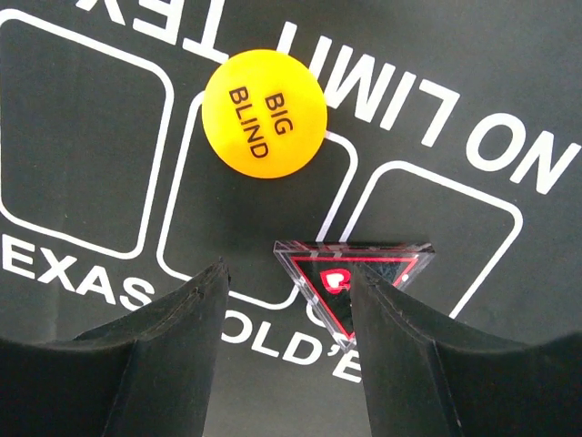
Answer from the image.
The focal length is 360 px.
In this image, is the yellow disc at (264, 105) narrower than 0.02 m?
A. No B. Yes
A.

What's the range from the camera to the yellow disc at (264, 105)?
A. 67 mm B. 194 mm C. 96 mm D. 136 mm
D.

